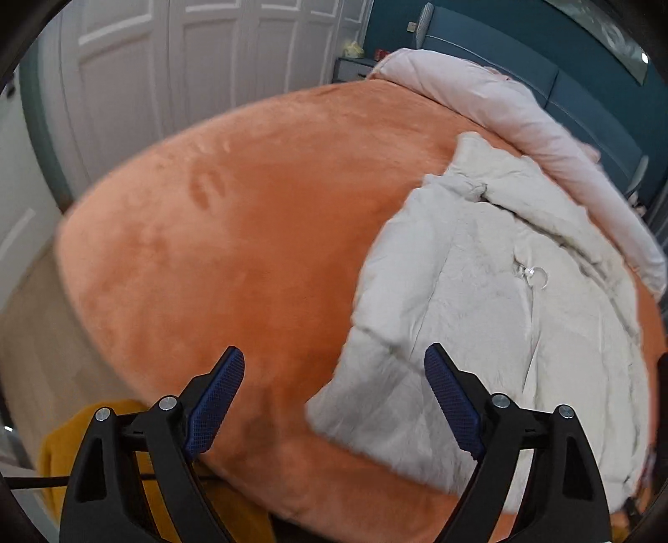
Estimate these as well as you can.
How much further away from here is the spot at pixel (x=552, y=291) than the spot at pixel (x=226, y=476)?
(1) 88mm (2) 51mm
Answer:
(1)
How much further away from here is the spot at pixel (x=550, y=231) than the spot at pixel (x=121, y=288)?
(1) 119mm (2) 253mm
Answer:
(1)
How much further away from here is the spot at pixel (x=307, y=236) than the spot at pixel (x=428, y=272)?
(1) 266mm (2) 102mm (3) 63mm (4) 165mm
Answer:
(3)
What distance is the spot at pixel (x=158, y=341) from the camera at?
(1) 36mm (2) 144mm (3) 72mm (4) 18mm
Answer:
(2)
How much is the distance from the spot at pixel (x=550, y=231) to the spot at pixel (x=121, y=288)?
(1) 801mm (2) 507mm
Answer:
(2)
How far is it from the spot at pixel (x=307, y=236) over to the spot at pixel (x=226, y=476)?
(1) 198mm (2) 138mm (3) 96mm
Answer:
(1)
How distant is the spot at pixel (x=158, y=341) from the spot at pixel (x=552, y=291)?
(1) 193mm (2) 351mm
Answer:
(2)
